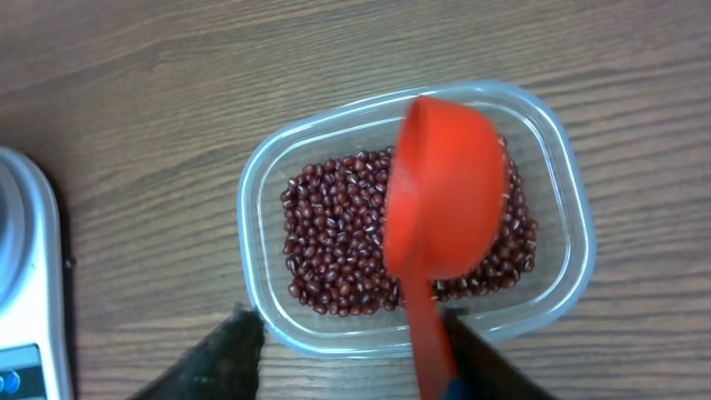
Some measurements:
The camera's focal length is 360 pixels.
Distance of the scale seen at (x=33, y=340) from the gripper fingertips? Roughly is fine. Answer: Around 28cm
